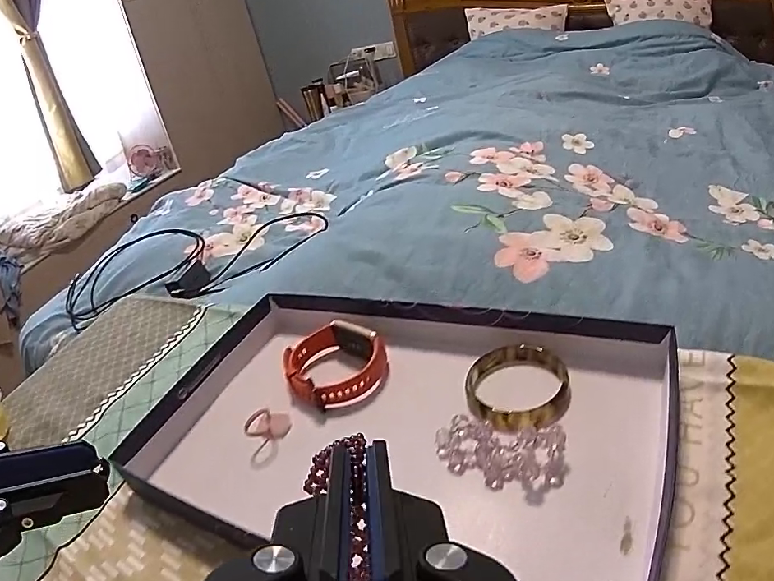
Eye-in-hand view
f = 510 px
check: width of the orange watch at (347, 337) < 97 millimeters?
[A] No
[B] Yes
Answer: B
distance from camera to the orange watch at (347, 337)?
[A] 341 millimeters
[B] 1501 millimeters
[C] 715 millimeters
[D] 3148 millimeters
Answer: A
